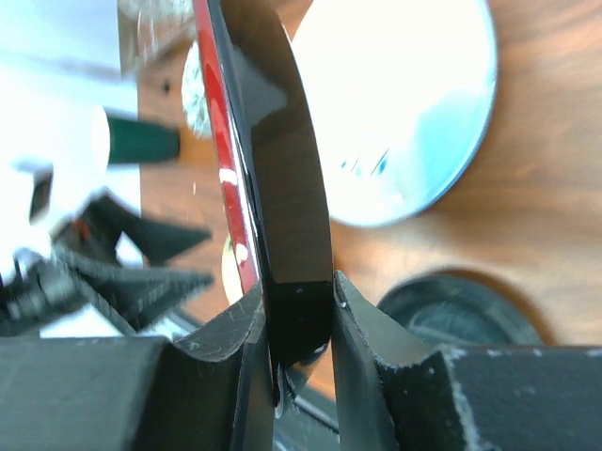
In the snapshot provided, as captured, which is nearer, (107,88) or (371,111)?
(371,111)

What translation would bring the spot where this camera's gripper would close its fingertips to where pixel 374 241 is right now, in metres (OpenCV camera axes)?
(0.064, -0.009, 0.200)

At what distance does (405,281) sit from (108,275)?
0.816ft

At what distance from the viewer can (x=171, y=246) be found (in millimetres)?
403

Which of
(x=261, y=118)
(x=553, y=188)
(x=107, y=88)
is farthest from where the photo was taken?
(x=107, y=88)

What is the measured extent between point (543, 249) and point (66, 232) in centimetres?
37.4

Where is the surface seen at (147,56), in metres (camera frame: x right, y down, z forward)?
(-0.218, -0.236, 0.494)

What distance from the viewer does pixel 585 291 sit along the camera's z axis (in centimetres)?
23.6

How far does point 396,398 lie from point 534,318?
0.257 meters

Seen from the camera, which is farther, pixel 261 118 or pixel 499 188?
pixel 499 188

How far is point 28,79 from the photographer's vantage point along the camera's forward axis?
602mm

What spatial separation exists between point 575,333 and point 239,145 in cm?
25.9

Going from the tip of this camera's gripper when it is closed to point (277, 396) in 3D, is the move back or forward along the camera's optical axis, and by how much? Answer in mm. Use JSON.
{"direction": "back", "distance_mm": 35}

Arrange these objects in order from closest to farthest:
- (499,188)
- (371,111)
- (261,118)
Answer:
(261,118) → (499,188) → (371,111)

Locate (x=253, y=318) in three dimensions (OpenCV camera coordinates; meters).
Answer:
(-0.014, 0.022, 0.093)

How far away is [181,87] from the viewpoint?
1.909ft

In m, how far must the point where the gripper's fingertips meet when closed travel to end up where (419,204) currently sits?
0.162

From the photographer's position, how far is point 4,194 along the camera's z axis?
28.1 centimetres

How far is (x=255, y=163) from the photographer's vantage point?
97 mm

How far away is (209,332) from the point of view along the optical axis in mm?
83

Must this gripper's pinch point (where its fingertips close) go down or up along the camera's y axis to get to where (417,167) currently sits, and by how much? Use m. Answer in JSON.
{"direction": "up", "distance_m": 0.066}

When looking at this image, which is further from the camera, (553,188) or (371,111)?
(371,111)

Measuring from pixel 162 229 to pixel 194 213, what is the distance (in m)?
0.194

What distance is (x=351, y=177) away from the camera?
1.083ft

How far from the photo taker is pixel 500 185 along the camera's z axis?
26.6cm

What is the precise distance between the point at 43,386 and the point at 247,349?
0.147ft

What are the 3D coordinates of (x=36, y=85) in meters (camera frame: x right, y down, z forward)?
(-0.455, -0.243, 0.610)
